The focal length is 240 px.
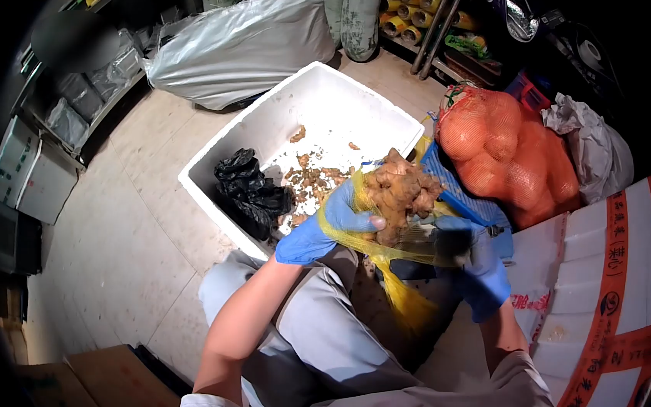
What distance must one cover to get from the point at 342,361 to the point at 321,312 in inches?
3.64

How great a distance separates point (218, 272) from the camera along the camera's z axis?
1.087 ft

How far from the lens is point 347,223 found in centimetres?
23.7

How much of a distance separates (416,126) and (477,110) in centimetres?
20.6

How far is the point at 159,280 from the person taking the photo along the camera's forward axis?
71.3 cm

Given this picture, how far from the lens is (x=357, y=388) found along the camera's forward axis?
0.30 metres

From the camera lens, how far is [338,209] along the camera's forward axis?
24.7 cm

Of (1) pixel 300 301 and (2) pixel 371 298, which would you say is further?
(2) pixel 371 298

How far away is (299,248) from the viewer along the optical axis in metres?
0.28

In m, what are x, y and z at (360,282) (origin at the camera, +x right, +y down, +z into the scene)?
(0.119, 0.274, 0.781)

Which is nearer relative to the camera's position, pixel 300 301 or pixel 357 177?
pixel 357 177

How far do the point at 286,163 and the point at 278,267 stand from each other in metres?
0.65

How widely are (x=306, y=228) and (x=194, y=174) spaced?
0.48 m

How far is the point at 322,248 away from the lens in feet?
0.94

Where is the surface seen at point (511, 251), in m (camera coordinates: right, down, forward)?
(0.550, 0.139, 0.533)

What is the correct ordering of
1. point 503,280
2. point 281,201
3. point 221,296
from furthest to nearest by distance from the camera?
1. point 281,201
2. point 221,296
3. point 503,280

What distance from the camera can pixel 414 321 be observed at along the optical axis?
70.2 cm

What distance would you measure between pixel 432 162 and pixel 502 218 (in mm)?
346

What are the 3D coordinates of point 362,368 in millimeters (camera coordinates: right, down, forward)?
(56, 266, 312)

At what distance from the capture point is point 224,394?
0.625ft

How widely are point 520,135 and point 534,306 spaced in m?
0.50

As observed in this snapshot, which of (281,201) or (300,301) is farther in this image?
(281,201)

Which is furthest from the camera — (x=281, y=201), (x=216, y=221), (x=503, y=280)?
(x=281, y=201)
